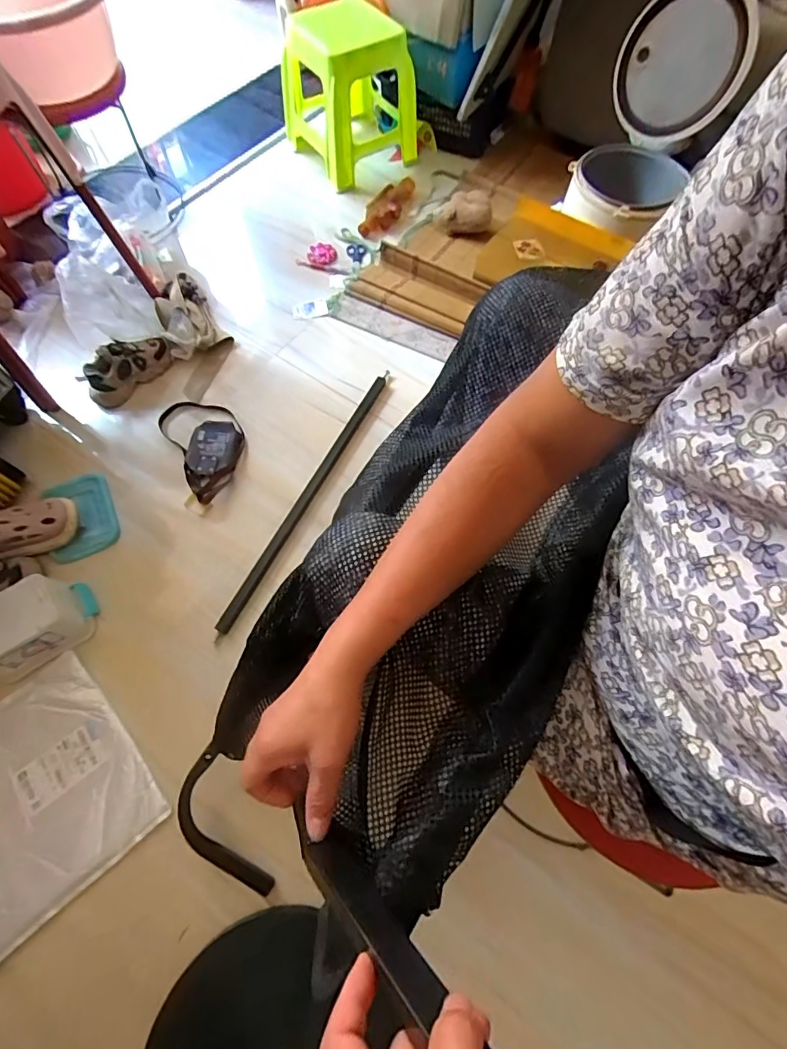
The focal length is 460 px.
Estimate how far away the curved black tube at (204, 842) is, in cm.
68.3
